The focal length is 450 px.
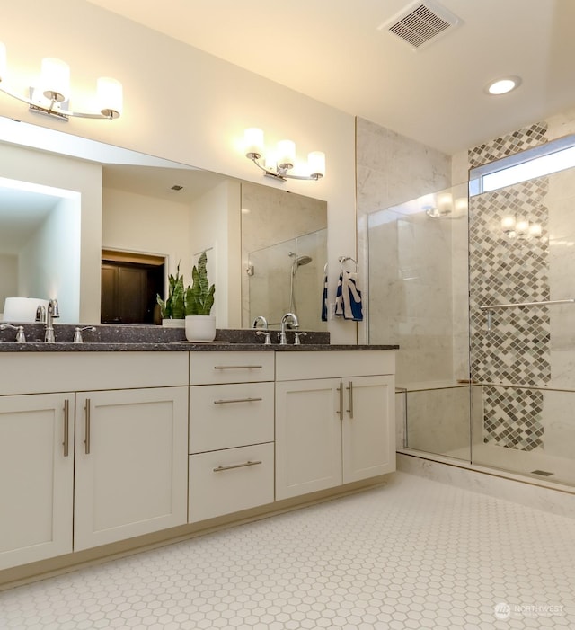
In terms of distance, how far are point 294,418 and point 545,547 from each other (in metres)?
1.12

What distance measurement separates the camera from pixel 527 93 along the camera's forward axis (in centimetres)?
285

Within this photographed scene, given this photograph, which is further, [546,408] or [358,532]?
[546,408]

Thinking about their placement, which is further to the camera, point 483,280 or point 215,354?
point 483,280

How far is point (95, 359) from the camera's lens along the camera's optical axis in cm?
157

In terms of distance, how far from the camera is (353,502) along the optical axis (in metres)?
2.29

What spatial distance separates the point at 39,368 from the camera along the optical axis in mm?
1463

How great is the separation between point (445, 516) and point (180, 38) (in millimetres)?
2697

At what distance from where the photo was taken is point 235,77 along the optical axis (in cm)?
256

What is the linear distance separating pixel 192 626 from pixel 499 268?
279cm

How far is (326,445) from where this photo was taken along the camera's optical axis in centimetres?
219

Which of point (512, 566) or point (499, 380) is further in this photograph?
point (499, 380)

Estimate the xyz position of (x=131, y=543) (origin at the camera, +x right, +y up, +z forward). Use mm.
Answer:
(-579, -848, 1683)

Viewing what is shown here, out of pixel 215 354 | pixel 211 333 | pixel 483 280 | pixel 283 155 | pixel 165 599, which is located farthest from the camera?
pixel 483 280

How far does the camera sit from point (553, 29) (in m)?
2.27

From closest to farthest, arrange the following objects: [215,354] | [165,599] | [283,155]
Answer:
1. [165,599]
2. [215,354]
3. [283,155]

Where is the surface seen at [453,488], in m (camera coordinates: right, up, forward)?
(0.93, -0.97, 2.54)

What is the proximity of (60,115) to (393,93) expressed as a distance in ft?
6.40

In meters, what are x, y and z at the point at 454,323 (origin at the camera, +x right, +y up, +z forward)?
(1.26, -0.07, 3.43)

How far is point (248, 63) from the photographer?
254 cm

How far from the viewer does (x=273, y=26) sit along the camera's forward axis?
225 cm

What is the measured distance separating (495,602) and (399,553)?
1.29 ft

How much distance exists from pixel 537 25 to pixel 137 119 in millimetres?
2024
